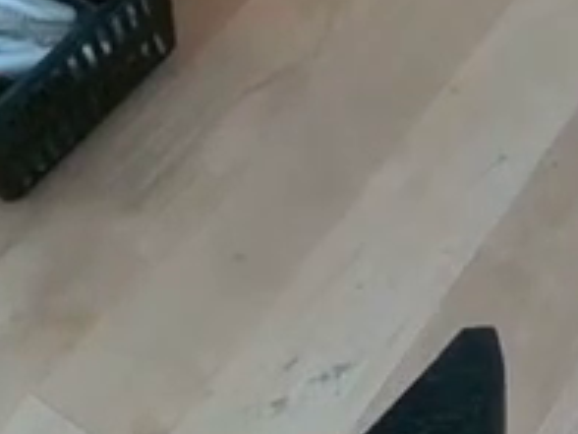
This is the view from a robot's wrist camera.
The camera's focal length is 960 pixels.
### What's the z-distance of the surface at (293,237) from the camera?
325 mm.

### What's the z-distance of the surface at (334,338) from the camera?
302 mm.

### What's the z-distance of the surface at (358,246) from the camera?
318 mm.

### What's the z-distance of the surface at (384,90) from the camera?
350 mm.

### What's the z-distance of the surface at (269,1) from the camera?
387 mm.

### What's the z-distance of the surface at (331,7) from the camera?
378 mm.

